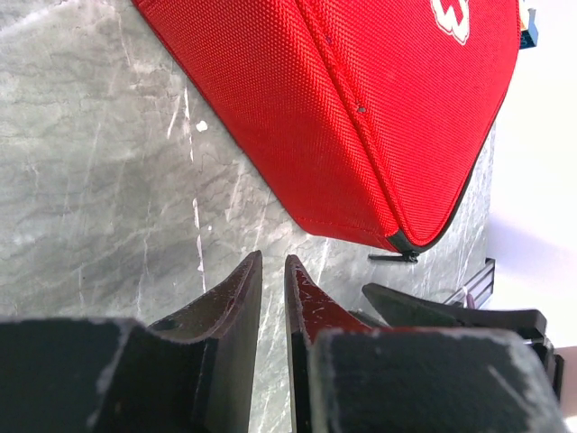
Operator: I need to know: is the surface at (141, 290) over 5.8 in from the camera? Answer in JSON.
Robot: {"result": true}
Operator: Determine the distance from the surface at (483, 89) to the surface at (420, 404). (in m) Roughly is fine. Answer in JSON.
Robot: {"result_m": 0.26}
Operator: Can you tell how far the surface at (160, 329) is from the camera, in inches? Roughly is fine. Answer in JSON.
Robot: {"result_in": 3}
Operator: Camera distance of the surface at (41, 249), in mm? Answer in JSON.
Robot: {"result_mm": 156}
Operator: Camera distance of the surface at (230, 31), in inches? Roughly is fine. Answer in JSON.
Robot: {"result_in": 6}
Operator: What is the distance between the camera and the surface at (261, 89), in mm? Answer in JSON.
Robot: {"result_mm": 164}
